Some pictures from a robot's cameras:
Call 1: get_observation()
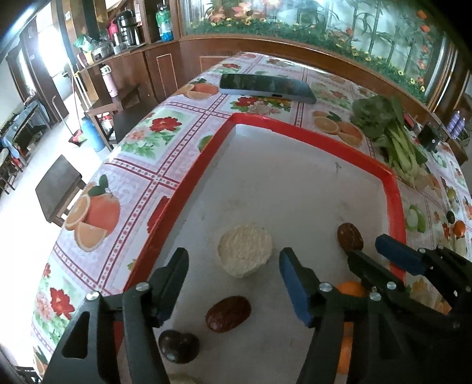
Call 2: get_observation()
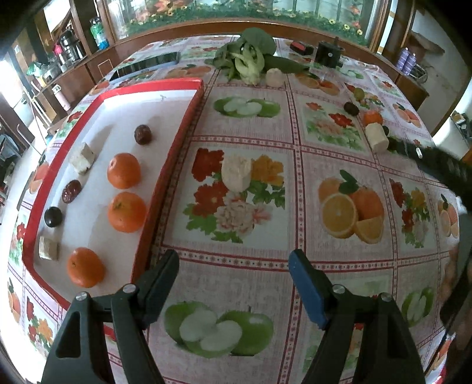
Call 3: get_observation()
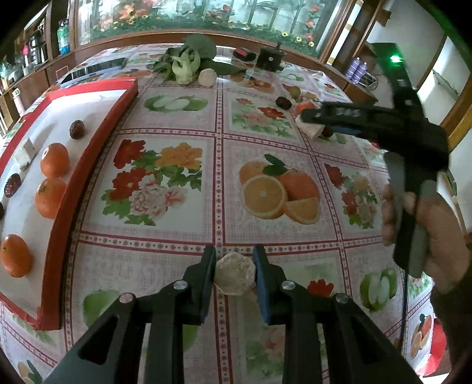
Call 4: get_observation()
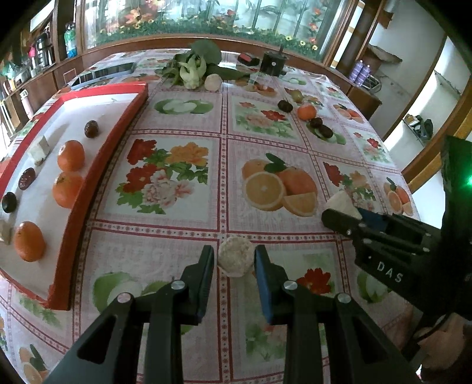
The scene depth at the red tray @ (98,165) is 13 centimeters.
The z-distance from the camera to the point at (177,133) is 19 centimeters.
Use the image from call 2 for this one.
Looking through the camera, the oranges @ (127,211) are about 12 centimeters away.
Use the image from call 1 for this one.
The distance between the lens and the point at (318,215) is 15 centimeters.
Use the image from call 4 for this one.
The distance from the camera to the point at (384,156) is 27 centimeters.
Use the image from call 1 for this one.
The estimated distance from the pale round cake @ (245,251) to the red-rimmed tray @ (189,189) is 7 centimeters.
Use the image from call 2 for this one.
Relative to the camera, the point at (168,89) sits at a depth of 21 centimeters.
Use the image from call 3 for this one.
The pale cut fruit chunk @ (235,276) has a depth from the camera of 9 centimeters.
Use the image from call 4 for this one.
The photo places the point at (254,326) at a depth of 11 centimeters.
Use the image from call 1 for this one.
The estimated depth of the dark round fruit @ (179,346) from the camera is 8 centimeters.
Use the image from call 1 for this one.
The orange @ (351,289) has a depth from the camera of 9 centimeters.
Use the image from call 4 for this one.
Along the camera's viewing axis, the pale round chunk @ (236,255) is 11 centimeters out.
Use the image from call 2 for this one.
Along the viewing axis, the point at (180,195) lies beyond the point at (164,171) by 2 centimeters.
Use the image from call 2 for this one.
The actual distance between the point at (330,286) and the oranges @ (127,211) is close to 14 centimeters.
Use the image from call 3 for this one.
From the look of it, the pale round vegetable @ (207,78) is 23 centimeters from the camera.
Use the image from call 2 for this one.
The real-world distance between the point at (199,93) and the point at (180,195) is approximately 13 centimeters.
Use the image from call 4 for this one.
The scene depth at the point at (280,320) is 6 centimeters.
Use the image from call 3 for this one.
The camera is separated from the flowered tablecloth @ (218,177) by 16 centimeters.
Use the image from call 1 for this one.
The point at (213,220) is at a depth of 15 centimeters.
